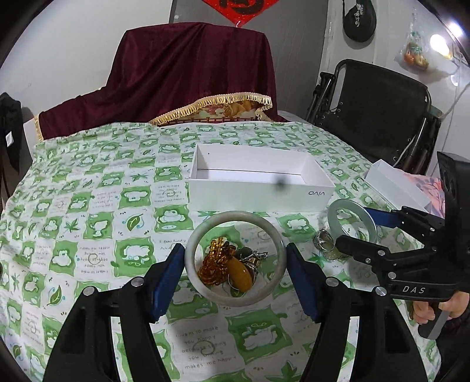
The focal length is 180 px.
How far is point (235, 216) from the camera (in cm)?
13.3
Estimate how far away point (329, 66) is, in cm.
67.3
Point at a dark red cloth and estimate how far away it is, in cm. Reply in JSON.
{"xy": [169, 66], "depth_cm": 33.7}
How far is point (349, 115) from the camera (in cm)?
65.4
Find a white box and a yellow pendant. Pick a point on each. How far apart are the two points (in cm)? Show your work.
White box: at (389, 181), depth: about 27.2 cm
Yellow pendant: at (240, 277), depth: about 13.8 cm
Offset in the image plane: about 33.1 cm
Depth offset = 27.2 - 13.8 = 13.4 cm
Straight-line distance = sqrt(offset in the image plane^2 + depth offset^2) = sqrt(33.1^2 + 13.4^2) = 35.7 cm
